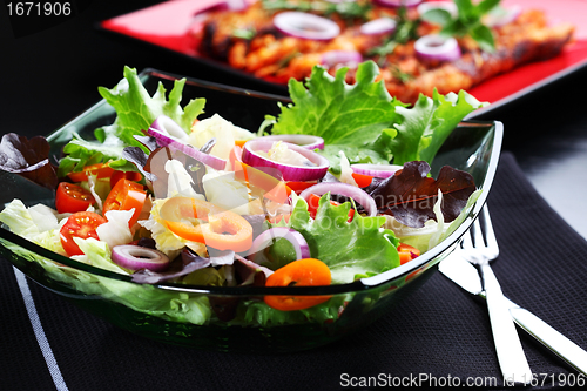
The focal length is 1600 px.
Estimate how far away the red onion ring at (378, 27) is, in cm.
143.2
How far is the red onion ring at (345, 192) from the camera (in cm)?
89.9
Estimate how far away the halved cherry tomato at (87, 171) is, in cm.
93.5
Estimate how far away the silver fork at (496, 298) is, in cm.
90.6
